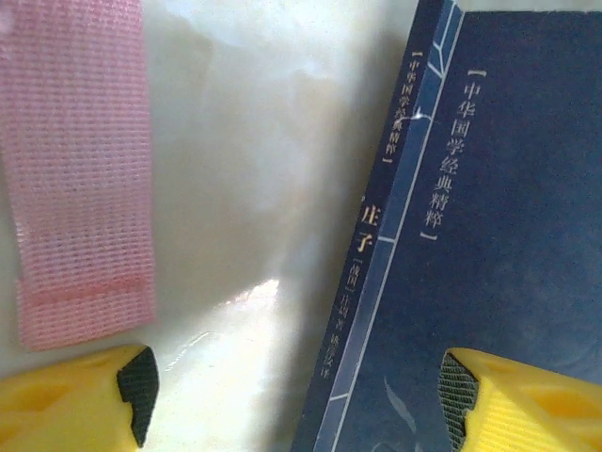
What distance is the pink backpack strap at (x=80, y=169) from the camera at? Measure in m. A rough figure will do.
0.08 metres

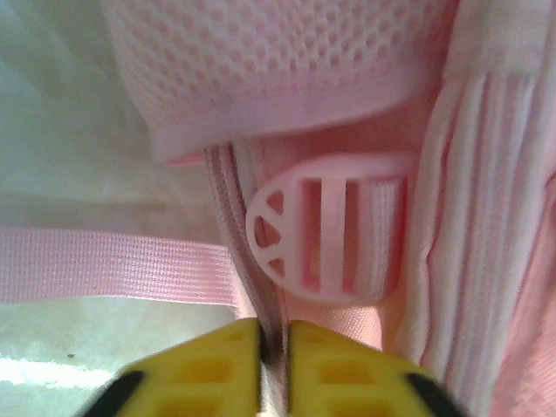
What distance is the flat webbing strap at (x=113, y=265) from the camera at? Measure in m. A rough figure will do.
0.13 metres

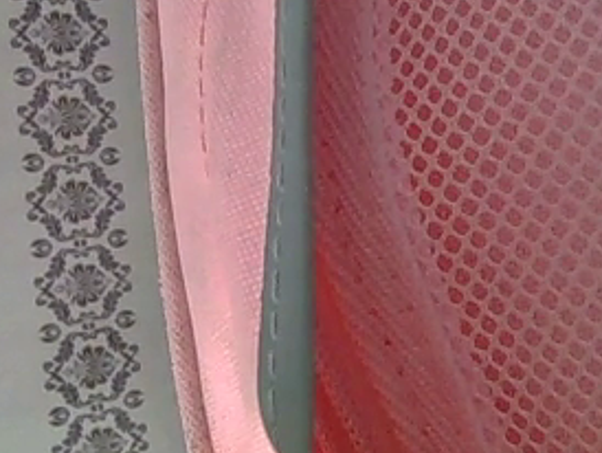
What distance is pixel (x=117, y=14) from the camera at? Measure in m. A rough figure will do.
0.63 metres

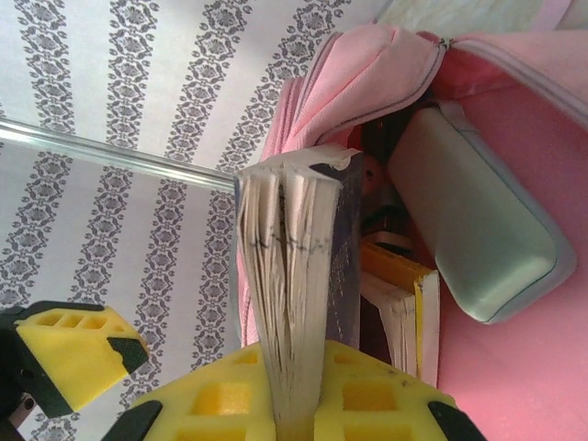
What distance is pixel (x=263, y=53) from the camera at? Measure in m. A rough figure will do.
0.65 metres

